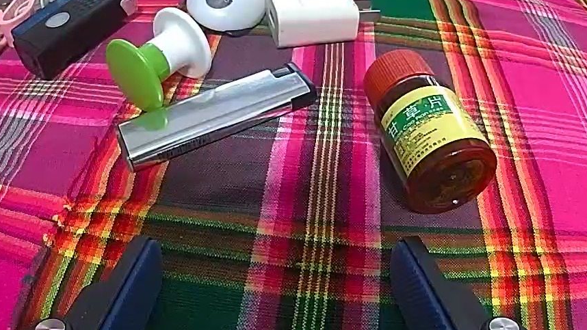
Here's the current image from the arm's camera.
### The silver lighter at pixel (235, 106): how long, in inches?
3

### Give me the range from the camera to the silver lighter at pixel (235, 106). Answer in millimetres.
157

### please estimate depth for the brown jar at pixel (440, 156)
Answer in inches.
4

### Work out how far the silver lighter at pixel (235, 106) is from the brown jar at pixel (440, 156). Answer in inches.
3

